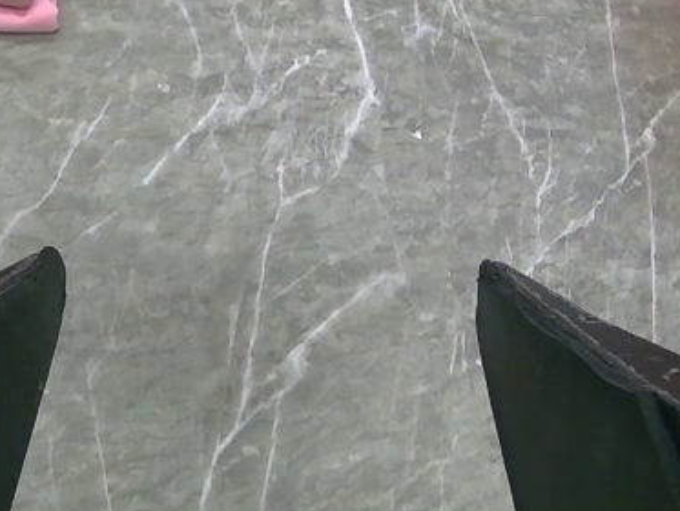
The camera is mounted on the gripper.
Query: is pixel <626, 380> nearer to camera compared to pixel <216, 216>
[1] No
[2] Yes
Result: 2
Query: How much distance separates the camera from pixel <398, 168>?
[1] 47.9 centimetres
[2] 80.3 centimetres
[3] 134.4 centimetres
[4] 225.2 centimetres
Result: 1
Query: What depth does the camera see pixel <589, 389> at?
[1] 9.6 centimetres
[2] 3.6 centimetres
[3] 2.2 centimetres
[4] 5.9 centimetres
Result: 1
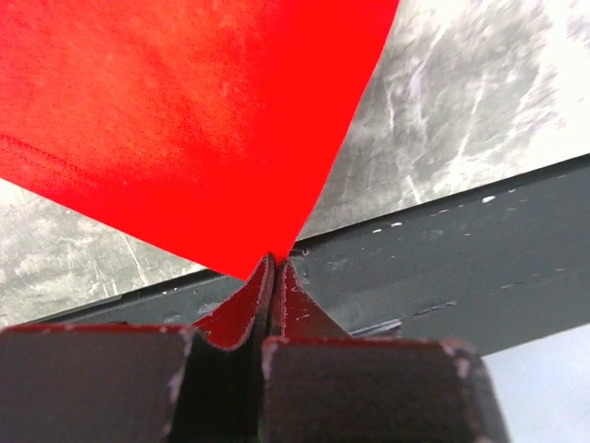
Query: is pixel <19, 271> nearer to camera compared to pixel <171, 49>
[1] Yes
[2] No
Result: 2
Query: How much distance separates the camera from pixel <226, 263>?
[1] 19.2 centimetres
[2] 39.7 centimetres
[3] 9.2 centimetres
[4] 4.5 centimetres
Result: 1
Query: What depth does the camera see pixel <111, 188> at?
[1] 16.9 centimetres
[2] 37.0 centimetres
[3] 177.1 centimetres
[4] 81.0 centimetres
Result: 1
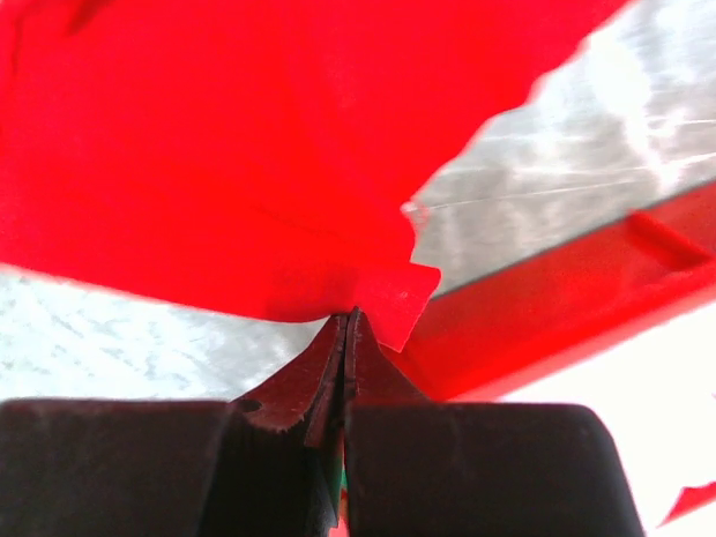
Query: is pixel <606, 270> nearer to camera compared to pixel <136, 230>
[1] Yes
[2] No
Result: 2
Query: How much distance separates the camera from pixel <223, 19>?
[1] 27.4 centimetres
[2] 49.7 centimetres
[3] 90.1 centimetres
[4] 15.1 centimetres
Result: 4
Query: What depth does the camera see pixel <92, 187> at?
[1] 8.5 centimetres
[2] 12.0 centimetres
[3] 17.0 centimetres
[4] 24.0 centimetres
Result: 3
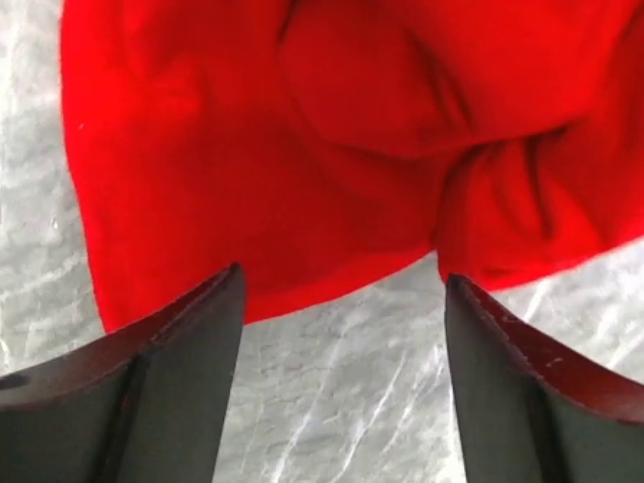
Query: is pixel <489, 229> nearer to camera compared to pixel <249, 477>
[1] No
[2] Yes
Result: 2
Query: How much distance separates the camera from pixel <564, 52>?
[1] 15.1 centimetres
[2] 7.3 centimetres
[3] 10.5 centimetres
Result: 3
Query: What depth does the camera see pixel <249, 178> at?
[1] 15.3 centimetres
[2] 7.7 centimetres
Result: 1
